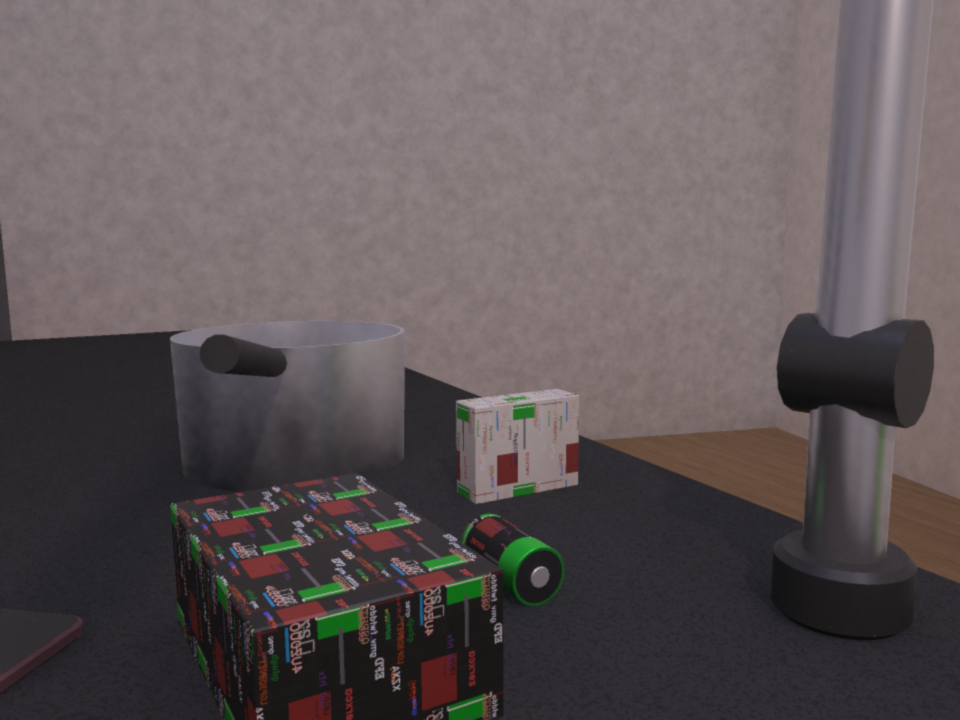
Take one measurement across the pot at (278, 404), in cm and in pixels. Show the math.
Real size: about 18.6 cm
Edges: (177, 414), (403, 392)
Apparent size = sqrt((403 - 177)^2 + (414 - 392)^2) = 227 px
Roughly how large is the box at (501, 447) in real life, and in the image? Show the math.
Real size: about 9.7 cm
Edges: (457, 453), (577, 439)
Apparent size = sqrt((577 - 457)^2 + (453 - 439)^2) = 121 px
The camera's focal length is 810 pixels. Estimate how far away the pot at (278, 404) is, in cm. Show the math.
Distance = focal length * real size / apparent size = 810 * 18.6 / 227 = 66.4 cm
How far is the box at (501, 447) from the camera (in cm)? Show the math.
Distance = focal length * real size / apparent size = 810 * 9.7 / 121 = 64.9 cm
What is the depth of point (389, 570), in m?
0.33
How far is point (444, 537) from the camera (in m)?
0.36
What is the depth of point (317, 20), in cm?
353.3
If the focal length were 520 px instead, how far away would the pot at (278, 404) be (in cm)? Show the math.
Distance = focal length * real size / apparent size = 520 * 18.6 / 227 = 42.6 cm
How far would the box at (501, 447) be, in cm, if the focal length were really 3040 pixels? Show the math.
Distance = focal length * real size / apparent size = 3040 * 9.7 / 121 = 243.7 cm
